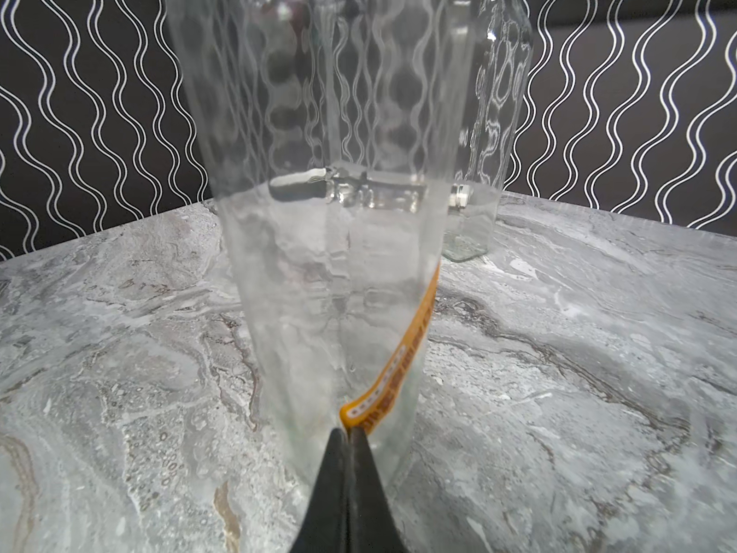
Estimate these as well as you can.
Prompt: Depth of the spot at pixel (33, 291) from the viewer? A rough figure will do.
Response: 0.29 metres

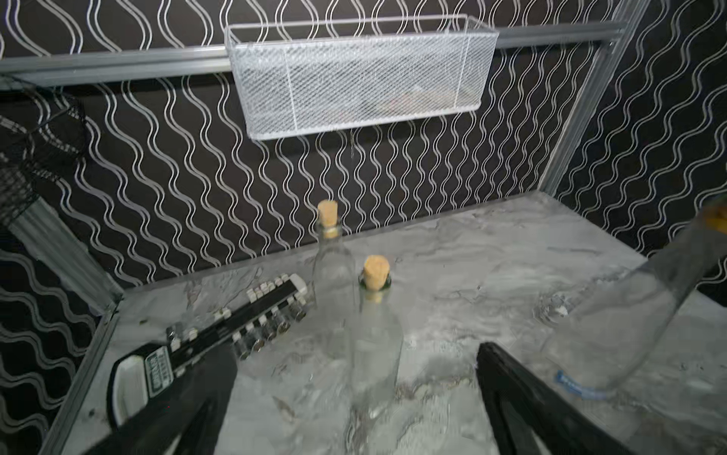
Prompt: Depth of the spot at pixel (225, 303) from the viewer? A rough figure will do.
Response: 0.51 metres

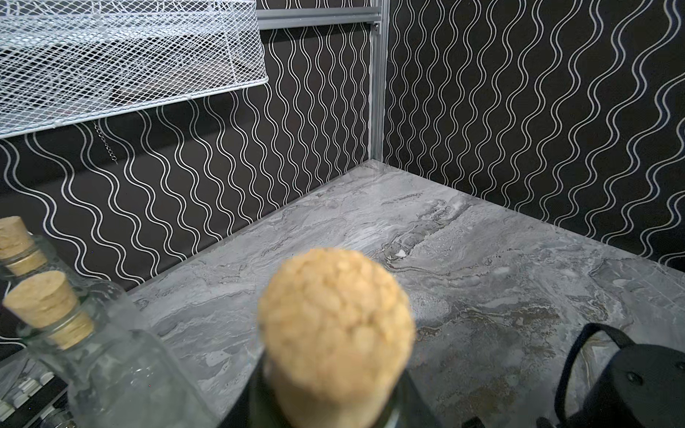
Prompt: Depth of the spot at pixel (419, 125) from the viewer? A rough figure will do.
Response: 0.75 metres

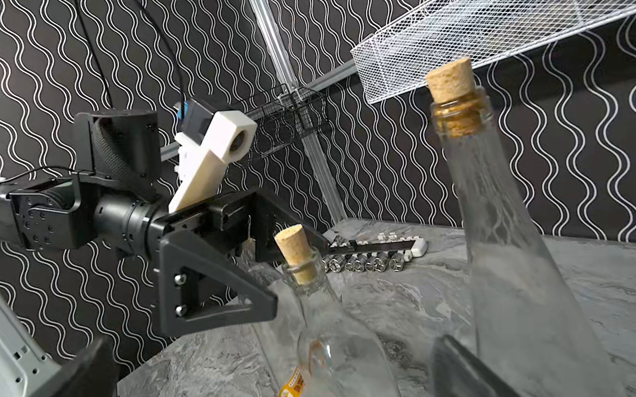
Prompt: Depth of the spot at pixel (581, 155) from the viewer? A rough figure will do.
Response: 0.56 metres

